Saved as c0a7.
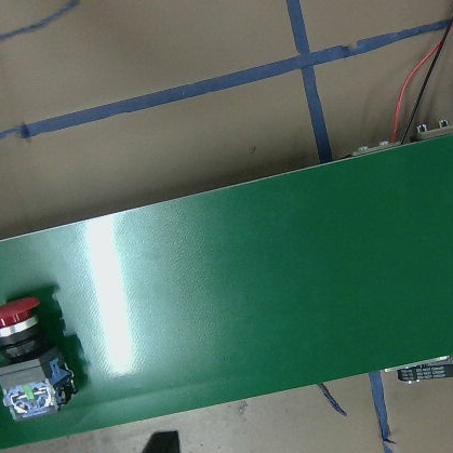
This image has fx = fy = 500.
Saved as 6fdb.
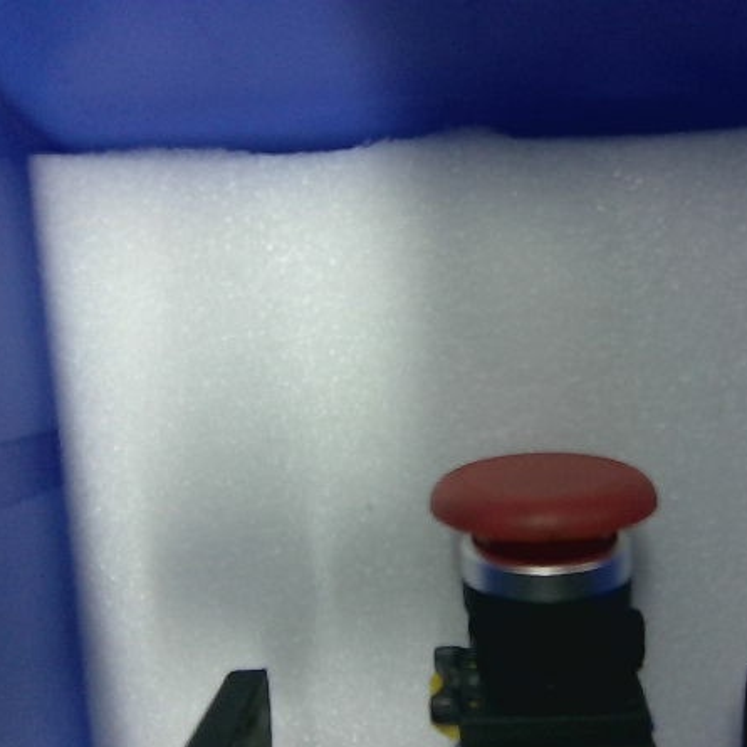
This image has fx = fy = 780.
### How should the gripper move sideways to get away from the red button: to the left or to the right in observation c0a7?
Right.

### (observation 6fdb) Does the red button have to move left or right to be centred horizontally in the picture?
Left.

